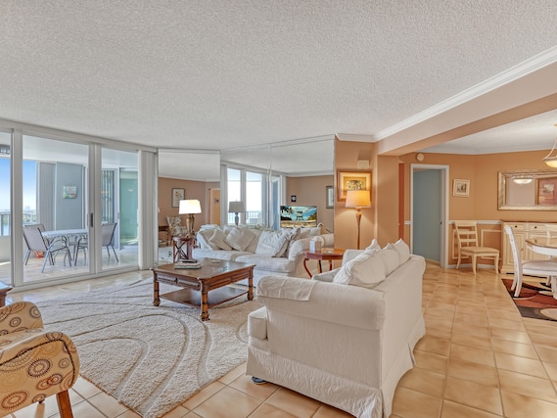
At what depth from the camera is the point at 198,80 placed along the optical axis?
2.84m

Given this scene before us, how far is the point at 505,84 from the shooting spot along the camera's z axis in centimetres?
273

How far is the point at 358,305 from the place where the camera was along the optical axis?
5.48 ft

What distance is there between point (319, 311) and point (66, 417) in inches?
53.9

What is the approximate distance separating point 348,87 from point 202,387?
2862mm

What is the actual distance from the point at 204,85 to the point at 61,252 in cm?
445

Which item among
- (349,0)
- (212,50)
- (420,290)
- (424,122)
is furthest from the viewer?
(424,122)

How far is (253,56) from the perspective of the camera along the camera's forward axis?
2.38 meters

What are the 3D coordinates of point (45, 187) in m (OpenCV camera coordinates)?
(-3.76, -0.35, 4.85)

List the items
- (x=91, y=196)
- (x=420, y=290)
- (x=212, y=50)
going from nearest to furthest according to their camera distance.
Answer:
(x=212, y=50)
(x=420, y=290)
(x=91, y=196)

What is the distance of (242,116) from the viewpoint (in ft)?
13.2

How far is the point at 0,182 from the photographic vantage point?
14.3ft

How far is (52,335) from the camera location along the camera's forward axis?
4.48ft

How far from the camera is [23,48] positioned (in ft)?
7.35

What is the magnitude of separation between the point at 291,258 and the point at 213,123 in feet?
7.36

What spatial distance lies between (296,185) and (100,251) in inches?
142

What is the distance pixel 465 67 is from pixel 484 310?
9.01 feet

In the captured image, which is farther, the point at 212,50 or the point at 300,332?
the point at 212,50

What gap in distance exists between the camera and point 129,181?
5.83 metres

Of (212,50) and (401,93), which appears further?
(401,93)

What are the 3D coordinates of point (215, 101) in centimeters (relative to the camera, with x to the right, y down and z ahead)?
(-71, -121, 340)

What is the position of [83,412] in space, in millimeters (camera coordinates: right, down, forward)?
(-1153, 1204, 1781)

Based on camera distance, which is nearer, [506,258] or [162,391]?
[162,391]
